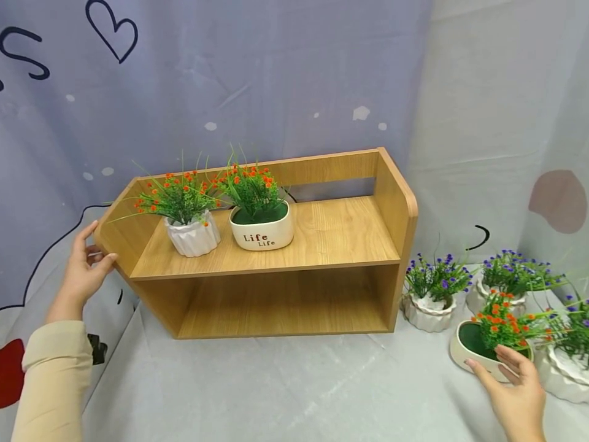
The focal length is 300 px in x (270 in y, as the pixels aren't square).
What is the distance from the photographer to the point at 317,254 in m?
0.529

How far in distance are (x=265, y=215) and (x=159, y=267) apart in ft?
0.753

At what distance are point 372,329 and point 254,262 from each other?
33.3cm

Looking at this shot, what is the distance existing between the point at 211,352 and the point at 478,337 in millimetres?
545

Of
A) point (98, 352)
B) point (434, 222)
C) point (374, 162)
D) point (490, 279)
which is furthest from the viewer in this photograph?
point (434, 222)

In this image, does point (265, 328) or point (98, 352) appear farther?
point (265, 328)

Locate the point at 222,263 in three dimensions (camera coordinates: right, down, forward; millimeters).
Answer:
(-132, 86, 535)

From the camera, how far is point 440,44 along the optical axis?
48.5 centimetres

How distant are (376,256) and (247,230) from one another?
0.221m

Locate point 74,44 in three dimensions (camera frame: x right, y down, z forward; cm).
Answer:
(-36.6, -32.5, 46.9)

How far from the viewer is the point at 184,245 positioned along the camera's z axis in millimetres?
532

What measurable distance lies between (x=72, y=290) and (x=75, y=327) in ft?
0.209

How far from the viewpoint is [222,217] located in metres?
0.637

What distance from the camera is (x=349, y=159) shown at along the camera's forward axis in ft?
1.901

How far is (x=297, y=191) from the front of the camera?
642 millimetres

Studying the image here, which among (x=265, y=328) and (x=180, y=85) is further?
(x=265, y=328)

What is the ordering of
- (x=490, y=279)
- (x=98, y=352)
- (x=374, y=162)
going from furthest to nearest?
(x=490, y=279), (x=374, y=162), (x=98, y=352)

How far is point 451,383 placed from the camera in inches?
22.98

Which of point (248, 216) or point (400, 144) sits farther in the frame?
point (400, 144)

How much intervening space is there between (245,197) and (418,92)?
352 mm

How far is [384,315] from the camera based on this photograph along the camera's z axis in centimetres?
68.3

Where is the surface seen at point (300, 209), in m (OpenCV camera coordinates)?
(0.011, -0.028, 0.646)

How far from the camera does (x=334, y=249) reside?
0.536 m
